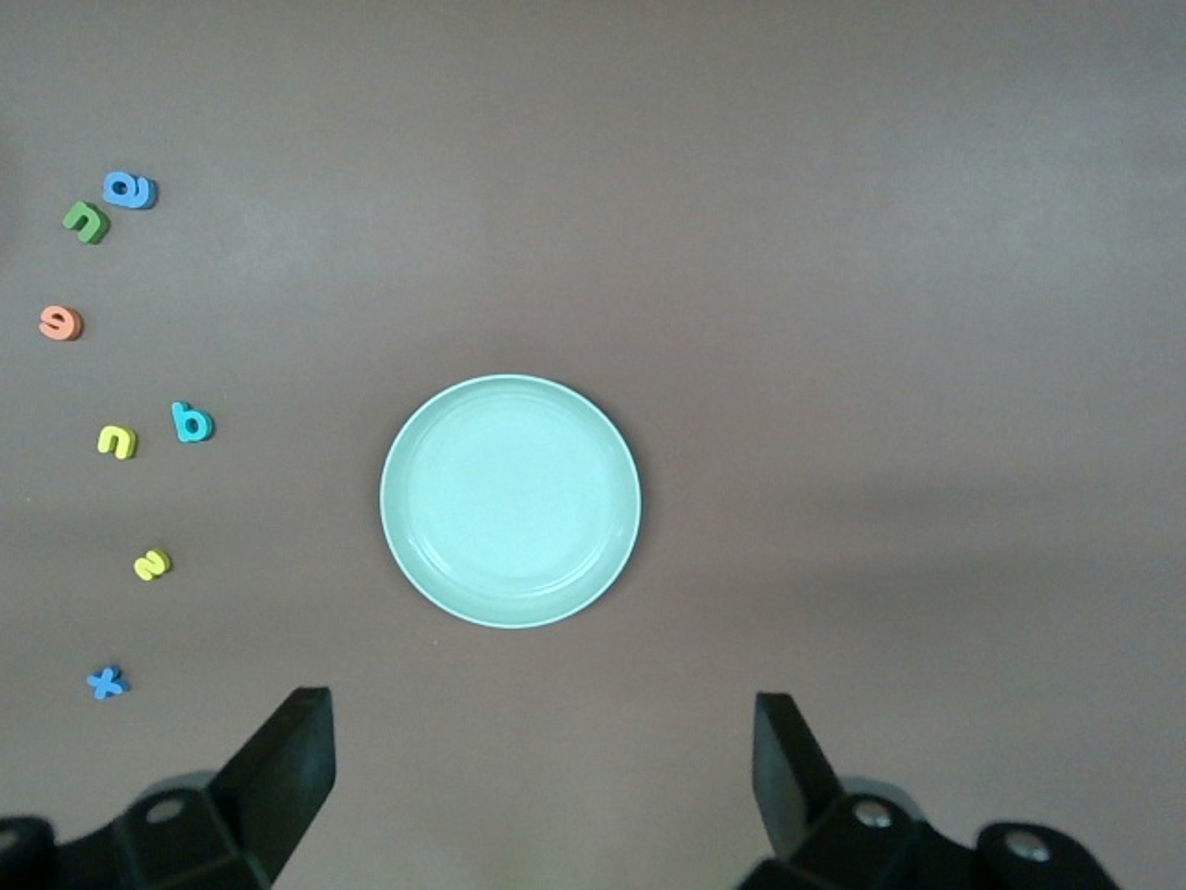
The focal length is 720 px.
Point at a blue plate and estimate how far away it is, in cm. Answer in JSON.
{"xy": [508, 490], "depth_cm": 56.5}
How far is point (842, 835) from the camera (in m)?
0.100
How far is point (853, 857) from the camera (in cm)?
9.5
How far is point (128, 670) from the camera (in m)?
0.600
